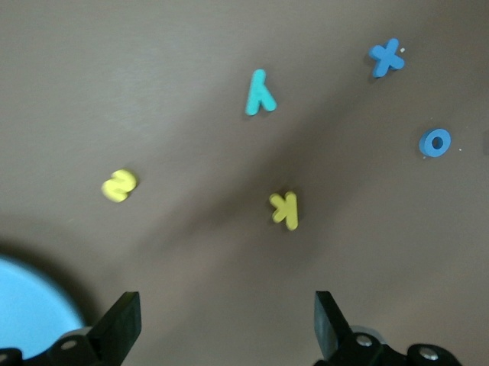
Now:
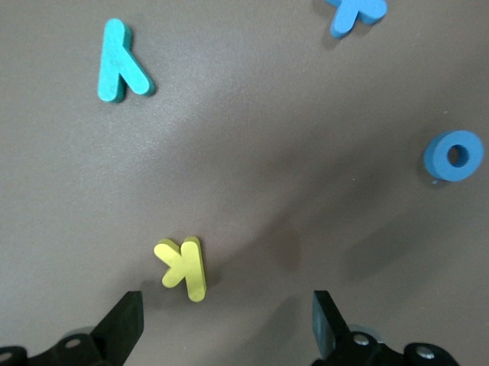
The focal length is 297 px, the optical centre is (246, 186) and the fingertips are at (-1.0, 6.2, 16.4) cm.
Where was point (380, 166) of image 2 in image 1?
[395, 149]
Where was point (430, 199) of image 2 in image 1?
[421, 167]
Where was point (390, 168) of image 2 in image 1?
[401, 150]
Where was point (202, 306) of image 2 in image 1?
[292, 234]
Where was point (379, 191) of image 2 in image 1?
[394, 163]
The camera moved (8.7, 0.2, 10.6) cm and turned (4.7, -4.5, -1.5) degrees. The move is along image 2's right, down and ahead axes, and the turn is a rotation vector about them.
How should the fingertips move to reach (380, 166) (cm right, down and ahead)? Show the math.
In image 1: (395, 149)
Lens distortion: small
Corrected for the turn = (395, 149) rotated by (-4.7, 4.5, 1.5) degrees = (425, 177)
Disparity in x = 425 - 380 = 45 px
Pixels from centre = 425 - 246 = 179 px
Depth = (focal length × move right - pixels from centre × move ahead) / disparity = (297 × 8.7 - 179 × 10.6) / 45 = (2583.9 - 1897.4) / 45 = 686.5 / 45 = 15.3 cm
Right of the camera = (x - centre x) × depth / focal length = (380 - 246) × 15.3 / 297 = 6.9 cm
Down from the camera = (y - centre y) × depth / focal length = (166 - 186) × 15.3 / 297 = -1.0 cm
From the fingertips = (right, down, depth) - fingertips = (6.9, -1.0, 15.3) - (-1.0, 6.2, 16.4) = (7.9, -7.2, -1.1) cm
Between the fingers? no
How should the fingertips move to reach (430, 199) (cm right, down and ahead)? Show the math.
In image 1: (421, 167)
Lens distortion: small
Corrected for the turn = (421, 167) rotated by (-4.7, 4.5, 1.5) degrees = (454, 196)
Disparity in x = 454 - 430 = 24 px
Pixels from centre = 454 - 246 = 208 px
Depth = (focal length × move right - pixels from centre × move ahead) / disparity = (297 × 8.7 - 208 × 10.6) / 24 = (2583.9 - 2204.8) / 24 = 379.1 / 24 = 15.8 cm
Right of the camera = (x - centre x) × depth / focal length = (430 - 246) × 15.8 / 297 = 9.8 cm
Down from the camera = (y - centre y) × depth / focal length = (199 - 186) × 15.8 / 297 = 0.7 cm
From the fingertips = (right, down, depth) - fingertips = (9.8, 0.7, 15.8) - (-1.0, 6.2, 16.4) = (10.8, -5.5, -0.6) cm
Between the fingers? no
